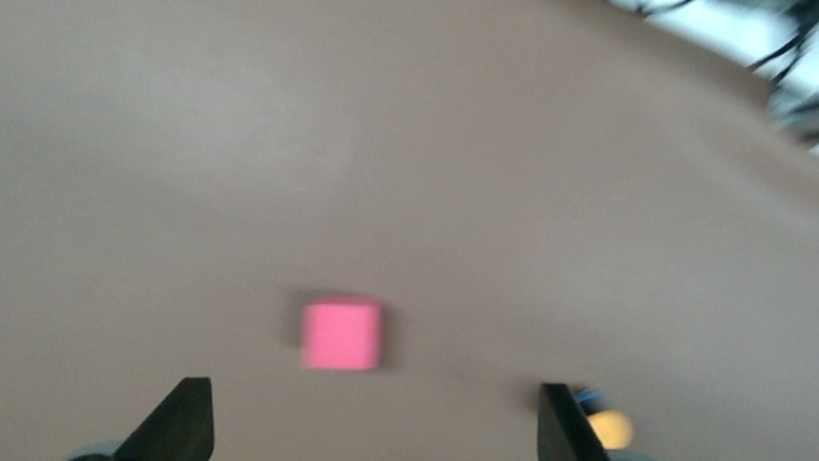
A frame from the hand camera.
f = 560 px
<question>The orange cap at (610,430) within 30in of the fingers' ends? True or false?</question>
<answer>true</answer>
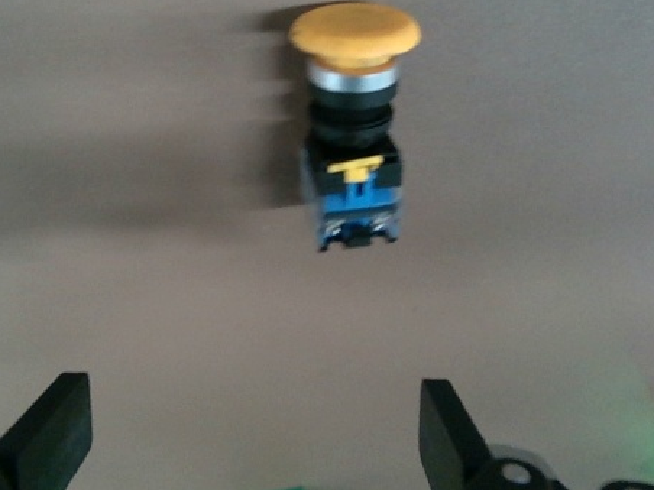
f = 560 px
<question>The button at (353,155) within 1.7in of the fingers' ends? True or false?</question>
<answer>false</answer>
